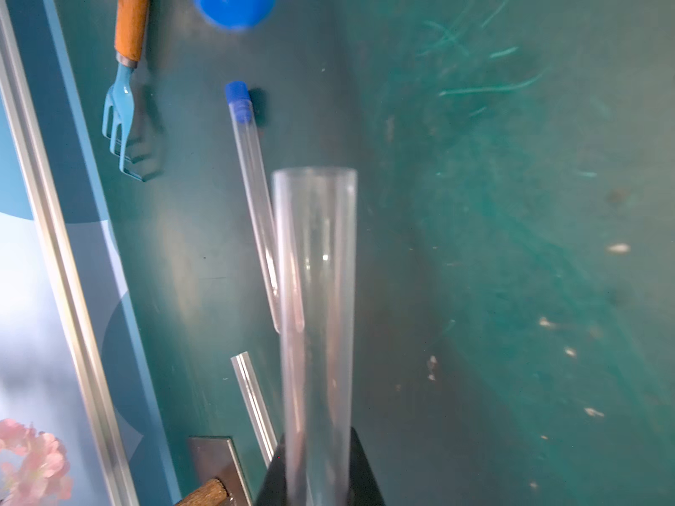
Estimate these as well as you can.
farther of point (x=112, y=289) and point (x=226, y=355): point (x=112, y=289)
farther of point (x=258, y=74) and point (x=382, y=38): point (x=258, y=74)
farther of point (x=487, y=273) and point (x=261, y=83): point (x=261, y=83)
distance camera to point (x=4, y=349): 335 mm
